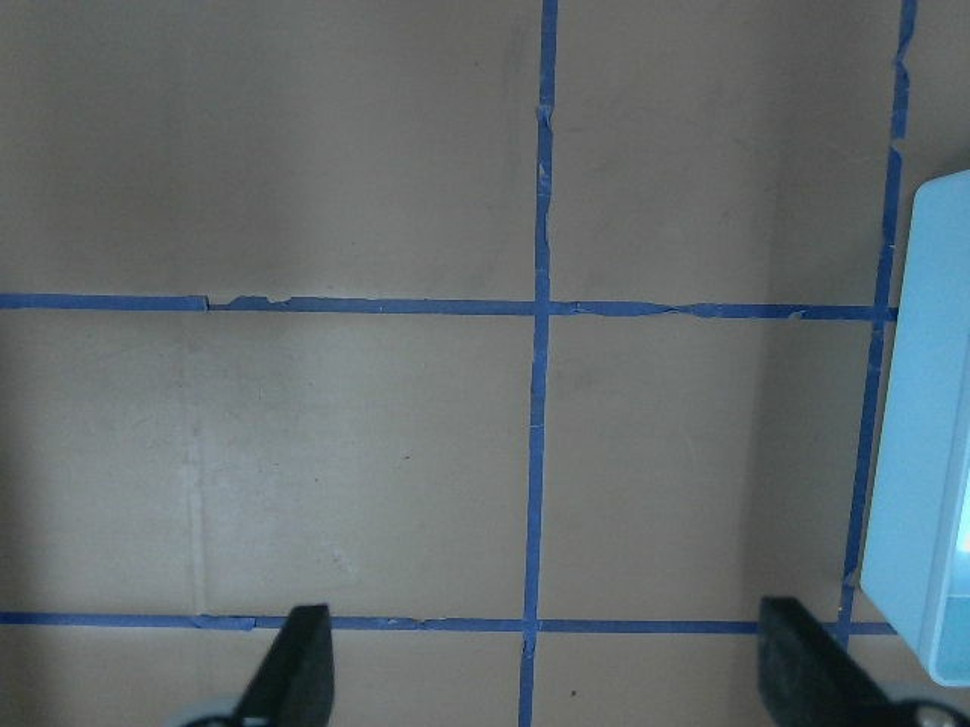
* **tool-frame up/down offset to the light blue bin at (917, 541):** down 9 cm
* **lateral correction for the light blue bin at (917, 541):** right
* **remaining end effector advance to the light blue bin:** 28 cm
